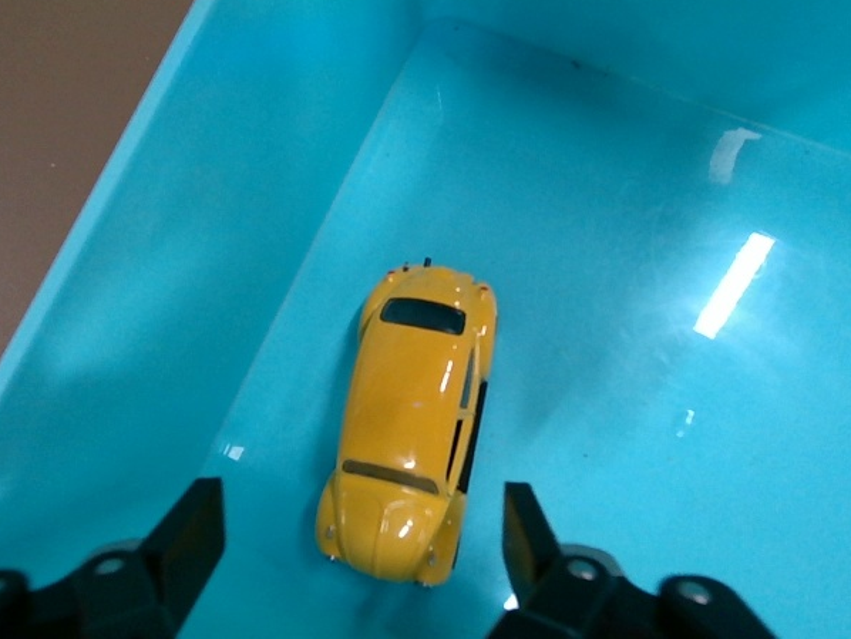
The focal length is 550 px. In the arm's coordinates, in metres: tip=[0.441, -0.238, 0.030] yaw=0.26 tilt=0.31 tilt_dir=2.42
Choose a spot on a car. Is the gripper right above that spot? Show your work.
Car: at (410, 433)
Going straight down, the gripper lands at: (368, 498)
Error right in the image ≈ 0.014 m
Error up in the image ≈ 0.020 m
Image right, in the arm's axes = (cos(yaw), sin(yaw)) = (cos(0.26), sin(0.26)) = (0.966, 0.257)
Image up, in the arm's axes = (-sin(yaw), cos(yaw)) = (-0.257, 0.966)
Move = error right * image right + error up * image up = 0.014 * (0.966, 0.257) + 0.020 * (-0.257, 0.966) = (0.008, 0.023) m
Goal = tip + move = (0.441, -0.238) + (0.008, 0.023) = (0.449, -0.215) m
Length of the move = sqrt(0.008^2 + 0.023^2) = 0.024 m
Lined up (within 0.02 m)? 0.024 >= 0.02, so no
